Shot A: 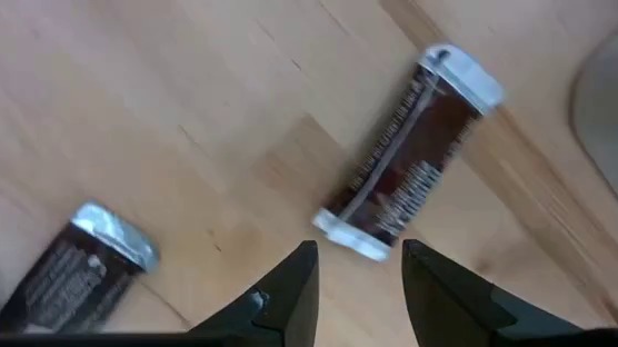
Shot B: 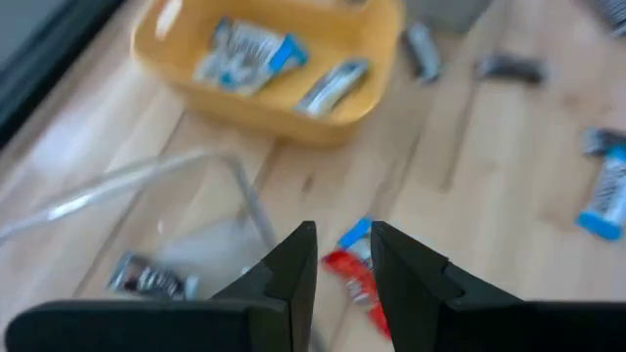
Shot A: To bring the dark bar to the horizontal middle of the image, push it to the left.
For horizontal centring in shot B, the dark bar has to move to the right.
